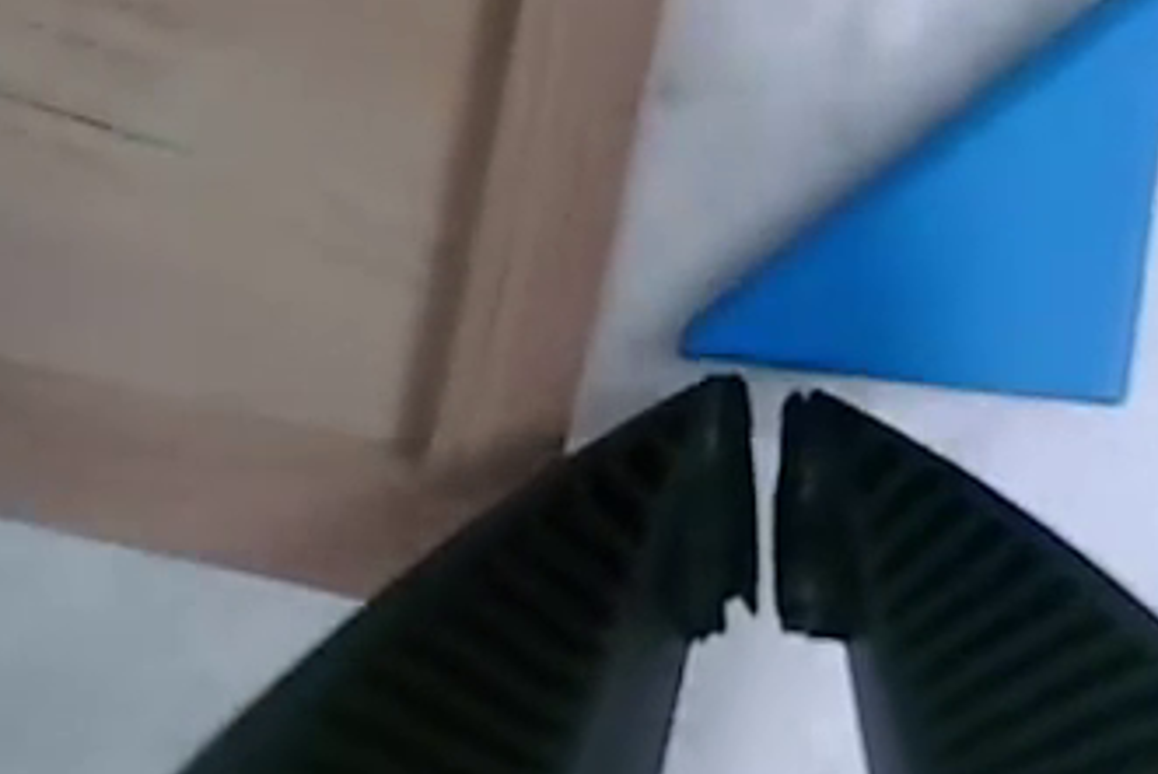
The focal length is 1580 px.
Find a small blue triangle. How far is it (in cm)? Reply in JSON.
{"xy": [977, 264], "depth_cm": 12.7}
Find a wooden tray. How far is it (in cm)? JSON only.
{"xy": [176, 5], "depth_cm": 13.2}
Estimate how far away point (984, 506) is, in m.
0.112
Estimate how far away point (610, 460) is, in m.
0.116
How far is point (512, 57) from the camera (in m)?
0.129
